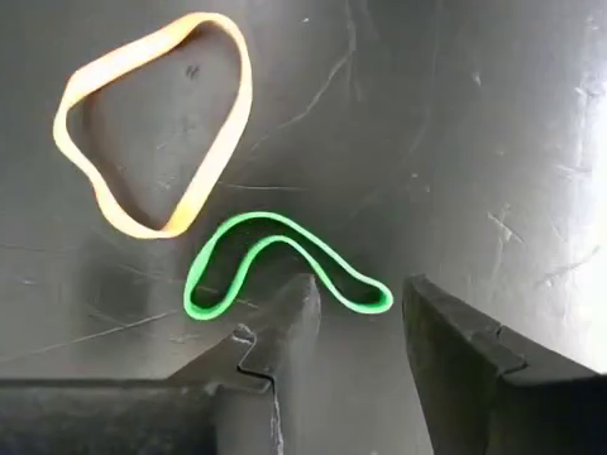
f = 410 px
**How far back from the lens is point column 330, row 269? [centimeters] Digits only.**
13.5

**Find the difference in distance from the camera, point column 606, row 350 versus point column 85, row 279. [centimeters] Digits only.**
2.8

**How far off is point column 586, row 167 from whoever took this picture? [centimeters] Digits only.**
14.9

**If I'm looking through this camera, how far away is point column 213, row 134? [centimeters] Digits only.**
12.9

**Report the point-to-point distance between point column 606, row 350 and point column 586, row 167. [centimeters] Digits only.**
7.2

